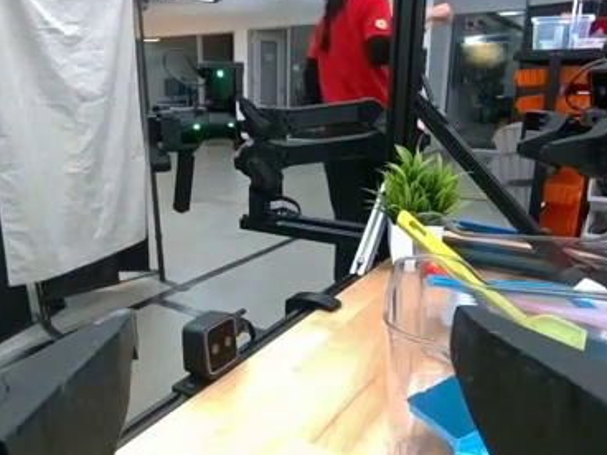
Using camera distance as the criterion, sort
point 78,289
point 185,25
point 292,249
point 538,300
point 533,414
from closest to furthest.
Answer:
point 533,414 → point 538,300 → point 78,289 → point 292,249 → point 185,25

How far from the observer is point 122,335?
0.091m

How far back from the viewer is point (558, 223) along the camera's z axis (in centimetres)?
242.2

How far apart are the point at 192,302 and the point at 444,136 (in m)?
2.134

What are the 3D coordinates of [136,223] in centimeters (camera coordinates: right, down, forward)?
(-91.6, -2.2, 280.1)

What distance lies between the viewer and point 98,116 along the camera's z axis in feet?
8.070

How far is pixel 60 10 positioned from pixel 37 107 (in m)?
0.457

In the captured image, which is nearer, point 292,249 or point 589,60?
point 589,60

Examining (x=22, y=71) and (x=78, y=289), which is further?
(x=78, y=289)

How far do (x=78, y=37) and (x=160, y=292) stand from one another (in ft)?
4.410

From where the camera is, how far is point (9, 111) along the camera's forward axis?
2.112 m

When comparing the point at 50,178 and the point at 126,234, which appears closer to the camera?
the point at 50,178

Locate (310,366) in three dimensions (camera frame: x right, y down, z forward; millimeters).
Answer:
(5, 128, 487)

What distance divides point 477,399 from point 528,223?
2.263 feet

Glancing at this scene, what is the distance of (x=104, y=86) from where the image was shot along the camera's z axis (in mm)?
2481

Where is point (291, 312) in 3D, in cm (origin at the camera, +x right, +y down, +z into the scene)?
(-1.6, 9.6, 60.4)

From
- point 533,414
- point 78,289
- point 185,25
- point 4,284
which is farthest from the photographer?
point 185,25

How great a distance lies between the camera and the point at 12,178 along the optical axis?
214.3cm

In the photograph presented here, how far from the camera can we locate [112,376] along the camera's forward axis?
0.281 feet

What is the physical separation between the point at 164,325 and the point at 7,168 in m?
0.980

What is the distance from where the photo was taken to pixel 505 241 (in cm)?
73.9

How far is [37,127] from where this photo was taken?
2.226 meters

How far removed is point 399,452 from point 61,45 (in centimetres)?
244.2
